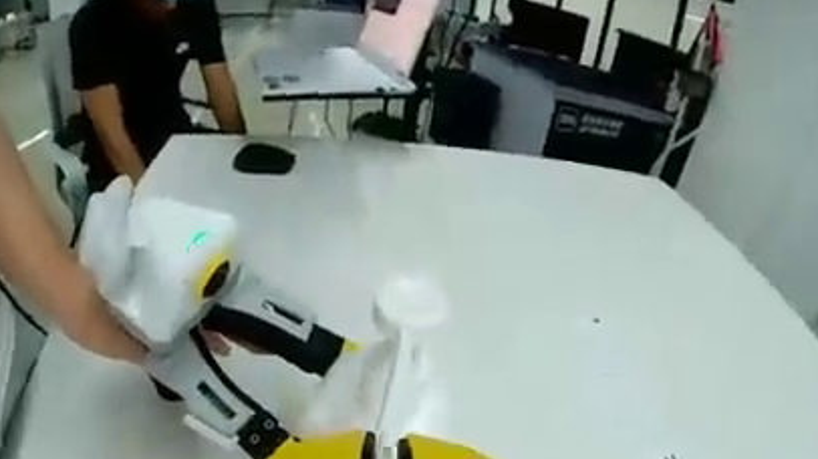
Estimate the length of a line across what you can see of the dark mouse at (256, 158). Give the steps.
True span ≈ 10.2 cm
Edge pixels: (234, 158), (295, 158)
Span in pixels = 295 − 234 = 61 px
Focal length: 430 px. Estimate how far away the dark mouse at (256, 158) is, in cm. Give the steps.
Depth = focal length × true span ÷ span in pixels = 430 × 10.2 ÷ 61 = 71.9 cm
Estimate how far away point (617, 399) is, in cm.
36.9
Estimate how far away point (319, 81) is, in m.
0.706
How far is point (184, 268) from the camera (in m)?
0.190
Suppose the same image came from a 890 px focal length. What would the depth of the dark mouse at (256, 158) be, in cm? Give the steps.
Depth = focal length × true span ÷ span in pixels = 890 × 10.2 ÷ 61 = 148.8 cm
